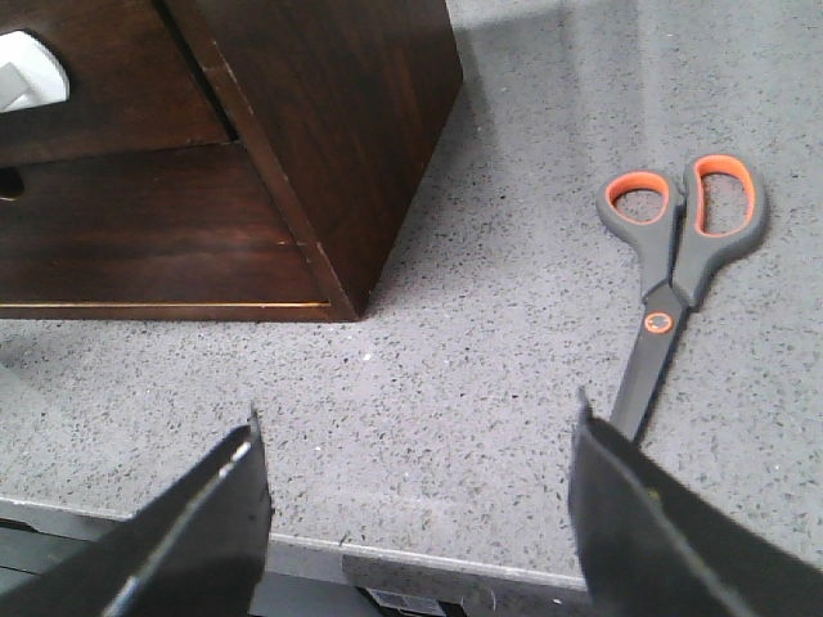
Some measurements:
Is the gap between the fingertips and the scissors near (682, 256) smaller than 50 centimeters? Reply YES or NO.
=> YES
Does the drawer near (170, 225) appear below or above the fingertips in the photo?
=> above
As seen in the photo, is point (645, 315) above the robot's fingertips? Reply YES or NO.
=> YES
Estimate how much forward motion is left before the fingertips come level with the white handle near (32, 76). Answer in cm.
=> 16.8
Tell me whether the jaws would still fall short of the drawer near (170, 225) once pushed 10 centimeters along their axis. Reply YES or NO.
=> YES
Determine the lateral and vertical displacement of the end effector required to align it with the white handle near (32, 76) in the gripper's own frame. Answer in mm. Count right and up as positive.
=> -150, 64
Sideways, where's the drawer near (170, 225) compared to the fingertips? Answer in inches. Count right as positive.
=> -4.7
